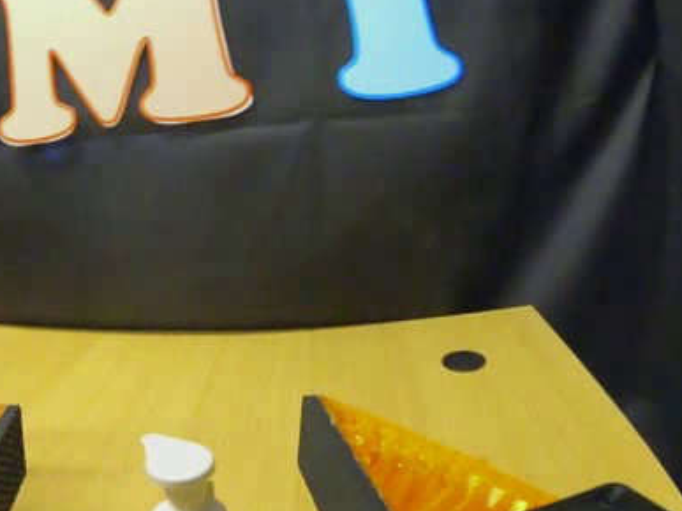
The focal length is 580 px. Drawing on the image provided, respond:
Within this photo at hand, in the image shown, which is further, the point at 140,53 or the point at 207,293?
the point at 207,293

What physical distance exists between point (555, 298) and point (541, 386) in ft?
0.964

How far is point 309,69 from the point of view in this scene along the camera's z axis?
2.416 feet

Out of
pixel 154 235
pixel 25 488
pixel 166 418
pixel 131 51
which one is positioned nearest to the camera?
pixel 25 488

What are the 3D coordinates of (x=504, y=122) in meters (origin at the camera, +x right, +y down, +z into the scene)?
(0.250, -0.205, 0.793)

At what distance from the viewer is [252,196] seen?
78.0cm

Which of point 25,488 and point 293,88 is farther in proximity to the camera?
point 293,88

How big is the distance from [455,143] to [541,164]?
6.02 inches

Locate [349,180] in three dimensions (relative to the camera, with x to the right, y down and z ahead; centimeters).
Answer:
(1.4, -11.7, 79.0)

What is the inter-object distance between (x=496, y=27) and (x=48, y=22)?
2.151 ft

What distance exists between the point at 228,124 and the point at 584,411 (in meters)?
0.620

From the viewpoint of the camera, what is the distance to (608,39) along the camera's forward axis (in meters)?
0.767

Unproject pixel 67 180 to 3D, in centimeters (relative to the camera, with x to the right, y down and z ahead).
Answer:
(-38.9, -11.7, 73.7)

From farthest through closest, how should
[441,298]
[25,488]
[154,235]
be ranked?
[441,298] → [154,235] → [25,488]

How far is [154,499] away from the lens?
481 millimetres

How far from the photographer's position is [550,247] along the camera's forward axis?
88.3 centimetres

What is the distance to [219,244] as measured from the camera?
80.0 cm

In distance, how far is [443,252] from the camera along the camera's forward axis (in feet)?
2.797

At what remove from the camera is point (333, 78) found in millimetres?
744

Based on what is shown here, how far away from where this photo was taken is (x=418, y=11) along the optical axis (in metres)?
0.731

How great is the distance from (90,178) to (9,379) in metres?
0.350

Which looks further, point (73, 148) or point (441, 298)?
point (441, 298)

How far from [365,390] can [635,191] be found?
1.880 ft
